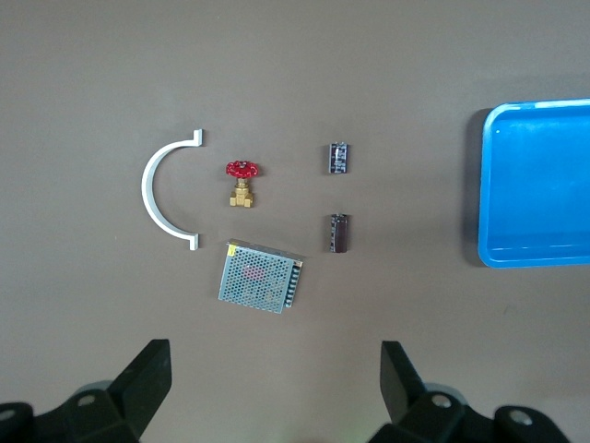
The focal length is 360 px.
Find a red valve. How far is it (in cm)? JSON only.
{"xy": [242, 170], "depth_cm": 55.9}
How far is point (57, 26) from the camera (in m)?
0.556
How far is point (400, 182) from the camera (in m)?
0.598
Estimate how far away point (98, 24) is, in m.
0.555
